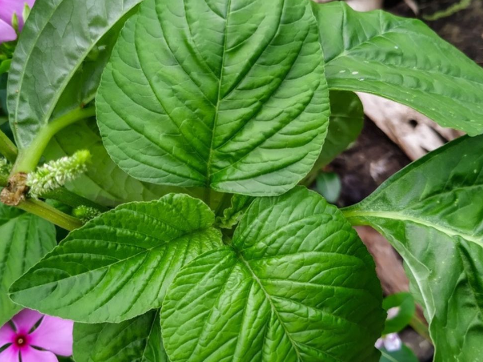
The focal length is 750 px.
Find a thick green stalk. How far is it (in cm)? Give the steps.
Position in the image: (46, 136)
Endpoints: (12, 171), (93, 105)
Span in pixels = sqrt((93 - 12)**2 + (171 - 105)**2) = 104 px
True span ~ 4.0 cm
Depth = focal length * true span / span in pixels = 750 * 4.0 / 104 = 28.8 cm
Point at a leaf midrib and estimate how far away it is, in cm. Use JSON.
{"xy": [286, 331], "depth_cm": 25.6}
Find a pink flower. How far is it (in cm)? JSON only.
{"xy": [27, 354], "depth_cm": 32.4}
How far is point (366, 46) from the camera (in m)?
0.318
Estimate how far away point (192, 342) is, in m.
0.253
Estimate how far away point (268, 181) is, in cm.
27.2
